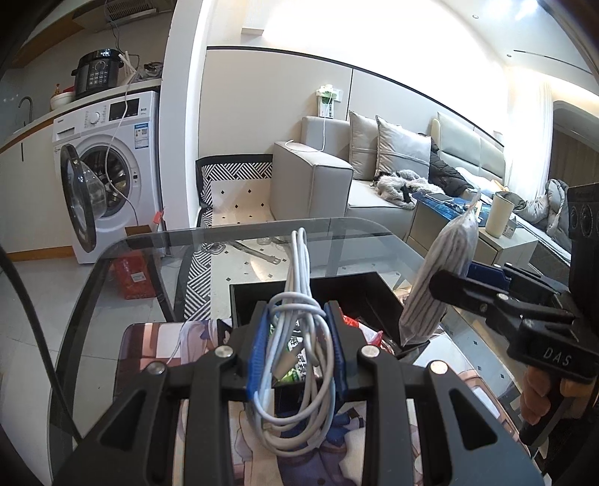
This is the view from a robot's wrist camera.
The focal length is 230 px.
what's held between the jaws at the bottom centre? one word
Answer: cable
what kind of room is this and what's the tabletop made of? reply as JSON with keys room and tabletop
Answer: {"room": "living area", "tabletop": "glass"}
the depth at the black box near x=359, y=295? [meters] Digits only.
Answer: 0.284
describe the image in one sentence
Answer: A gripper holds a bundled white cable over a glass table with an open black box on it, while a second gripper on the right holds a pale striped item, with a sofa and a washing machine in the background.
